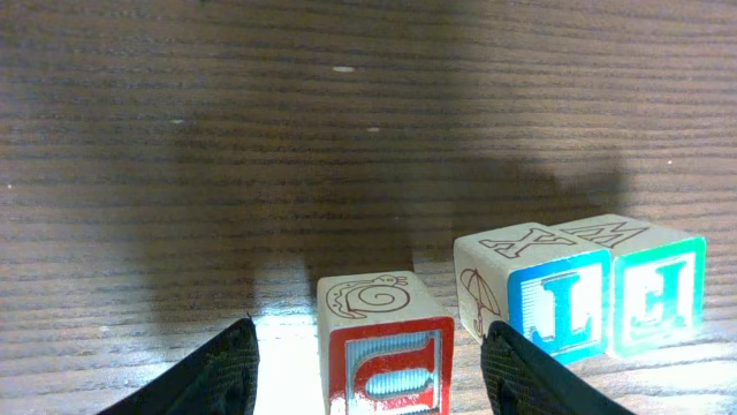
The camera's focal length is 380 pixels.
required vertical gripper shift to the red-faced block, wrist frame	14 mm up
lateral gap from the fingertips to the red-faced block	4 mm right
